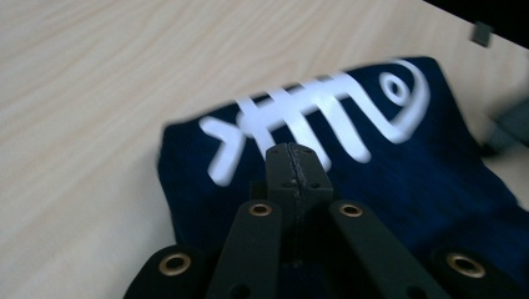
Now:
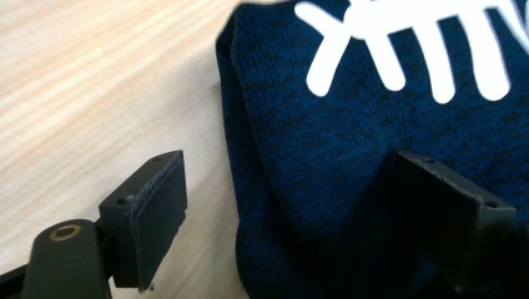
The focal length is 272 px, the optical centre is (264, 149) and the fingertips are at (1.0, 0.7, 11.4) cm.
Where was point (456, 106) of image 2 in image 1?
[336, 172]
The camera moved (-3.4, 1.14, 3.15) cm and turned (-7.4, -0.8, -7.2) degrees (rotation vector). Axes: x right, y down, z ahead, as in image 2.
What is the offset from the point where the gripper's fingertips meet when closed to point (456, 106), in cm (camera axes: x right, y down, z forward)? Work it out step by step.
Same point in image 1: (336, 172)
Lens distortion: small
With the camera's turn undone = (336, 172) rotated by (7.4, 0.8, 7.2) degrees = (338, 146)
Parallax in x = 338 − 456 = -118 px
Pixels from centre = 338 − 264 = 74 px
Depth = (focal length × move right − pixels from centre × move ahead) ÷ parallax = (272 × (-3.4) − 74 × 3.15) ÷ (-118) = (-924.8 − 233.1) ÷ (-118) = -1157.9 ÷ (-118) = 9.8 cm
Right of the camera = (x − centre x) × depth ÷ focal length = (456 − 264) × 9.8 ÷ 272 = 6.9 cm
Down from the camera = (y − centre y) × depth ÷ focal length = (106 − 149) × 9.8 ÷ 272 = -1.5 cm
Offset = (right, down, depth) − fingertips = (6.9, -1.5, 9.8) − (1.0, 0.7, 11.4) = (5.9, -2.2, -1.6) cm
Is that point where the fingertips would close? no
